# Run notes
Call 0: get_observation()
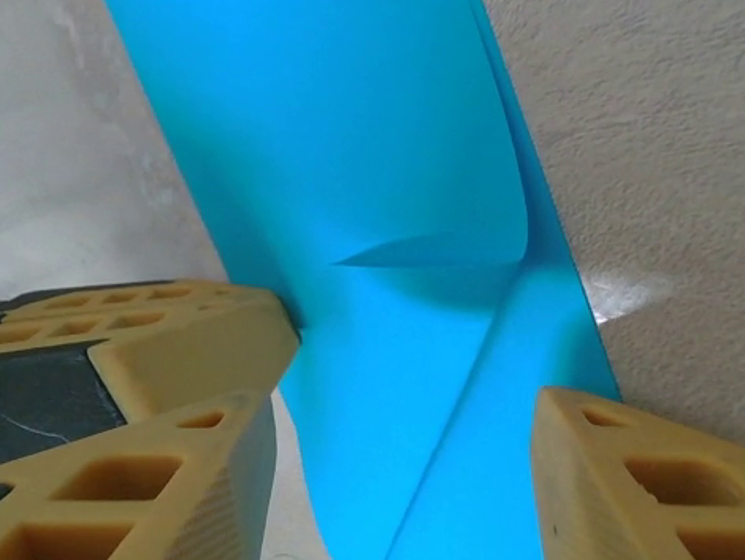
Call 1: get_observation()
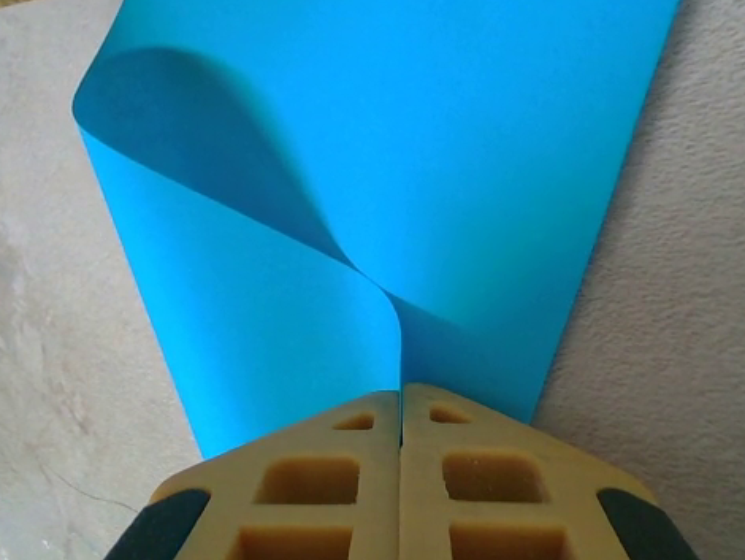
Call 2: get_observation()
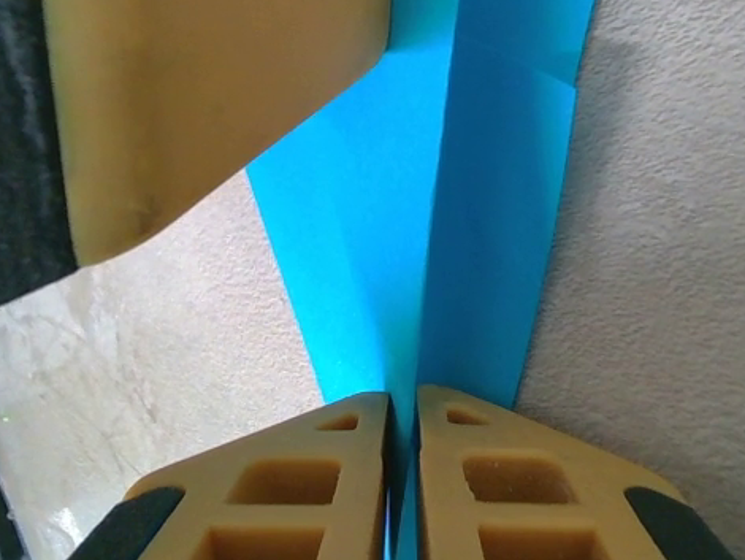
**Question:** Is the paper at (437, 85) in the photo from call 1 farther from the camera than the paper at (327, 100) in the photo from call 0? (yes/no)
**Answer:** no

